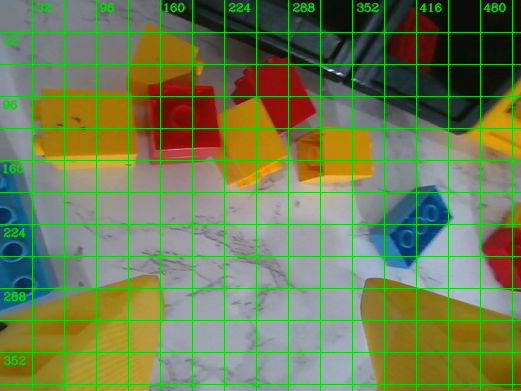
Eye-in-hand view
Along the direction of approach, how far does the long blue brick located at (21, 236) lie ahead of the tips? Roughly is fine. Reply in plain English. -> Counting only the direction the gripper points, the long blue brick located at (21, 236) is ahead of the jaw tips by 4 centimeters.
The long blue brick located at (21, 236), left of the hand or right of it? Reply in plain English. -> Relative to the gripper, the long blue brick located at (21, 236) is on the left.
